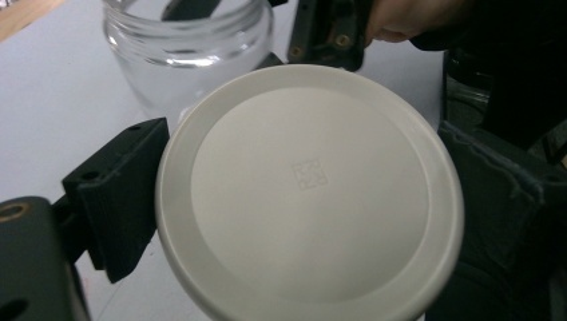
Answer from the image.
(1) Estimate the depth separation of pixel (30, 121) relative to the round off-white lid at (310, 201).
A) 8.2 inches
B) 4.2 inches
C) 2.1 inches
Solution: A)
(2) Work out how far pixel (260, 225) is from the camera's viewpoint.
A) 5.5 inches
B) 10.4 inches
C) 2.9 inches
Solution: C)
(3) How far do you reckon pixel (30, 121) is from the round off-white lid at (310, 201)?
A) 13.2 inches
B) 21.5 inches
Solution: A)
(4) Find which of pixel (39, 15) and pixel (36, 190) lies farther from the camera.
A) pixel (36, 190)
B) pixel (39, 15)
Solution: B)
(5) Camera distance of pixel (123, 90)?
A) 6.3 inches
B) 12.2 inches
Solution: B)
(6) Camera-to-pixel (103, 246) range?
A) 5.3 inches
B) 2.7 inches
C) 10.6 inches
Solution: B)
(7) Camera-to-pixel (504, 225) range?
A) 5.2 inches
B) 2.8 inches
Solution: B)
